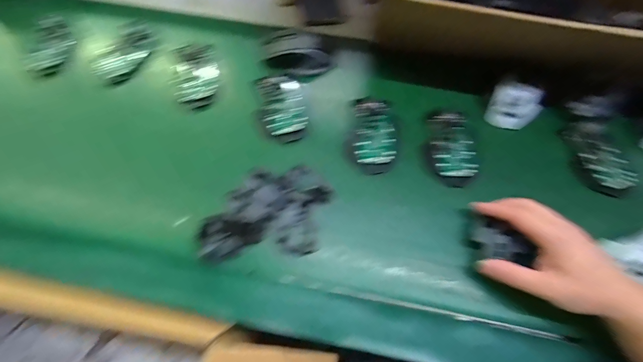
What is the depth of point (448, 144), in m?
0.408
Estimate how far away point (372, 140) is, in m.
0.411
